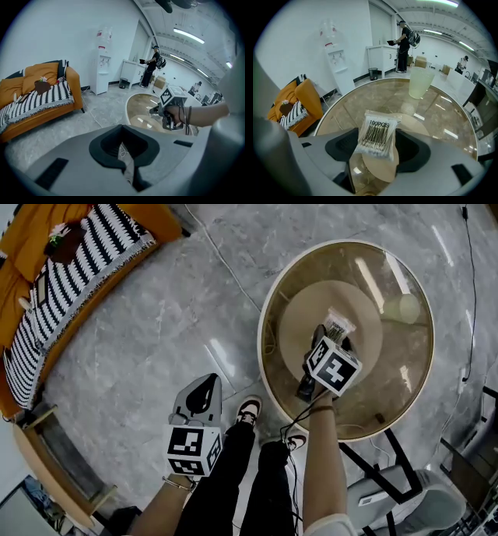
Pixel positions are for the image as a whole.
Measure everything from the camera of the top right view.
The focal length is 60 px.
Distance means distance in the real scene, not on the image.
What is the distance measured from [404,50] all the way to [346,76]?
5.782 ft

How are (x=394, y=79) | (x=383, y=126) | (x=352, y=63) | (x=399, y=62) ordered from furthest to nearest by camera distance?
(x=399, y=62)
(x=352, y=63)
(x=394, y=79)
(x=383, y=126)

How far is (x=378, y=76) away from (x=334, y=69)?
116.1 centimetres

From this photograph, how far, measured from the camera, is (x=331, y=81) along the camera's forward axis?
99.0cm

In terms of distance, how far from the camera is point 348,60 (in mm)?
1071

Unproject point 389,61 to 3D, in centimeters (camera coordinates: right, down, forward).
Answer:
(37.2, -98.0, 140.7)

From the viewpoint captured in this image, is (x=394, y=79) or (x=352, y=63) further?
(x=352, y=63)

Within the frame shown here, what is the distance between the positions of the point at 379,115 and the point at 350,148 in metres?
0.083

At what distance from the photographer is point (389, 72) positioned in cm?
186.1

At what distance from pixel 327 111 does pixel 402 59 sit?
2.210m

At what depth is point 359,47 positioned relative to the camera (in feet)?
3.606

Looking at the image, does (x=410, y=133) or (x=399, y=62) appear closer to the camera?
(x=410, y=133)

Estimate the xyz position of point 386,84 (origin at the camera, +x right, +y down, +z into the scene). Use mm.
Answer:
(60, -75, 328)

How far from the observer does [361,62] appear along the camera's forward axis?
1336mm

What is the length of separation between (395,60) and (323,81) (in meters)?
1.993

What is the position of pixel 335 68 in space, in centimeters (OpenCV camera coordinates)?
(-58.9, -44.7, 72.5)

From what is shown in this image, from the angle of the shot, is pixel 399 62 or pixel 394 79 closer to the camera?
pixel 394 79

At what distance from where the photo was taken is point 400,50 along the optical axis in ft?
4.741

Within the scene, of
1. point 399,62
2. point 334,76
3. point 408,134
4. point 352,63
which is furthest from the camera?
point 399,62

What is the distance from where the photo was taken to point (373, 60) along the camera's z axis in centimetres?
135.3

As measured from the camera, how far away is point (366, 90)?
0.289 metres

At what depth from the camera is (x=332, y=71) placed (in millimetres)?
702

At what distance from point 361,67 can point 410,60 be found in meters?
2.846
